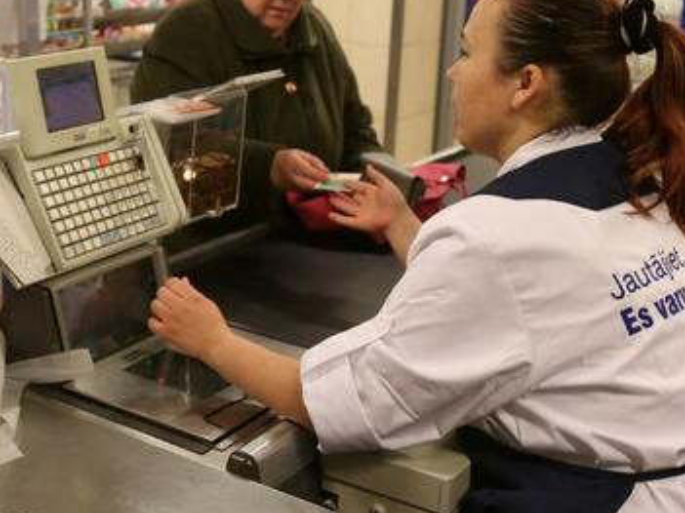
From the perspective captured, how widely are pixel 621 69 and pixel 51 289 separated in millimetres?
898

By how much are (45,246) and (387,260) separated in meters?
0.96

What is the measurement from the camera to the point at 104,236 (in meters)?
1.62

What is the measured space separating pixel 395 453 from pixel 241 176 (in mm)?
891

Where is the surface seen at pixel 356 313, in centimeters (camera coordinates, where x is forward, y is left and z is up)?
(203, -2, -11)

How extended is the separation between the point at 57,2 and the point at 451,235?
324 cm

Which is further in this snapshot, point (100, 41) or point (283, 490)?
point (100, 41)

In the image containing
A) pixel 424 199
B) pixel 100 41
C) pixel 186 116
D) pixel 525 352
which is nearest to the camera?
pixel 525 352

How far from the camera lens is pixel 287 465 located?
4.89 ft

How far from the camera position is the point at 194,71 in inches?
97.1

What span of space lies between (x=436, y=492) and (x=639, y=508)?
0.90 ft

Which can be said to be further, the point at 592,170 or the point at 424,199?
the point at 424,199

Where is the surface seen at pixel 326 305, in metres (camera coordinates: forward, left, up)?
(2.05, 0.03, -0.09)

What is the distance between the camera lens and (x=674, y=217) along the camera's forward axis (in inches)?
63.1

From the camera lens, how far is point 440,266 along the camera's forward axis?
1394 millimetres

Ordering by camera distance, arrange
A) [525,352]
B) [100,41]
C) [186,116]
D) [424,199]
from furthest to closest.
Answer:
[100,41], [424,199], [186,116], [525,352]

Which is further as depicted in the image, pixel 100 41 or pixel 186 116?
pixel 100 41

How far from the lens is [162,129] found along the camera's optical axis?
1.83m

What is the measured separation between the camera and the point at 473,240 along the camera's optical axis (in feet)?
4.56

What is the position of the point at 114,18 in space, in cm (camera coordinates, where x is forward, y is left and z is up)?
(502, 108, 113)

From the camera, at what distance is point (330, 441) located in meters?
1.46

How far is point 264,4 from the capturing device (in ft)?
8.32

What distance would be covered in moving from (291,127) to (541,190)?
120cm
